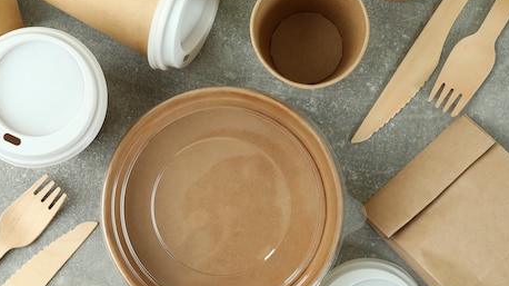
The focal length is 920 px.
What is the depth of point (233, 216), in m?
0.567
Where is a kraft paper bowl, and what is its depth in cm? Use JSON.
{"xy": [222, 208], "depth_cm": 56.8}
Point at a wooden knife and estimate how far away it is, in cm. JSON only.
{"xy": [429, 41], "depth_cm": 60.4}
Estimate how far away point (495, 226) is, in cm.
58.6
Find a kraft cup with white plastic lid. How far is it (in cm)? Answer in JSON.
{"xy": [36, 97], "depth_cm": 56.9}
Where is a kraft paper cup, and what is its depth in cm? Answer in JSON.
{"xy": [309, 30], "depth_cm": 60.6}
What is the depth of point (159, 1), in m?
0.546
